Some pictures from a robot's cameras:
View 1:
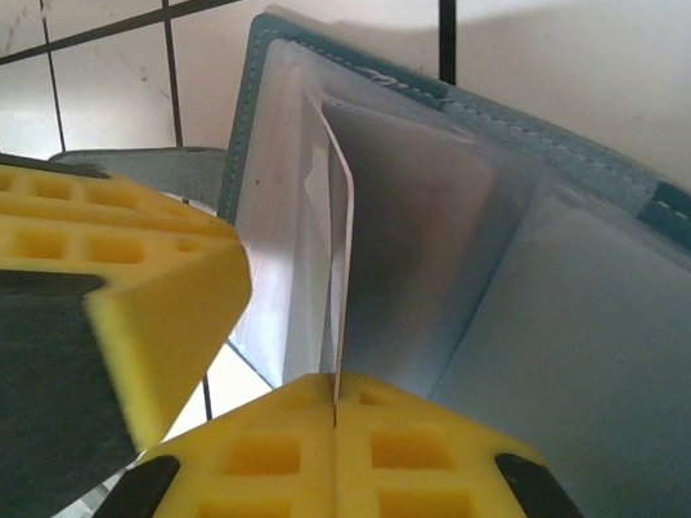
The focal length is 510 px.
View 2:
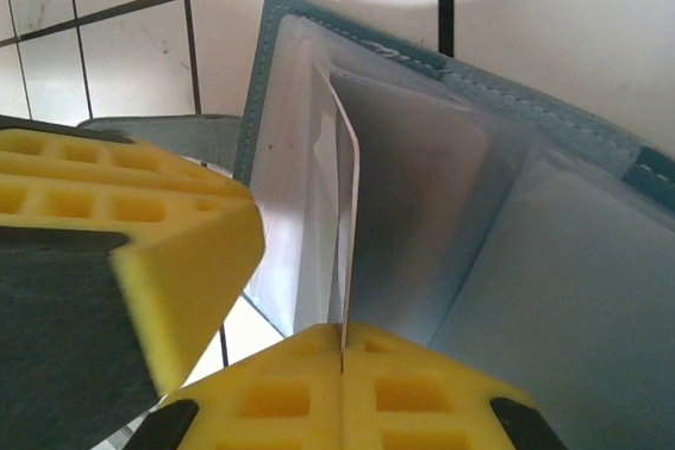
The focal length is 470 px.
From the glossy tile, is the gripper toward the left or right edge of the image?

Right.

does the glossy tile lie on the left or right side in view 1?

Left.

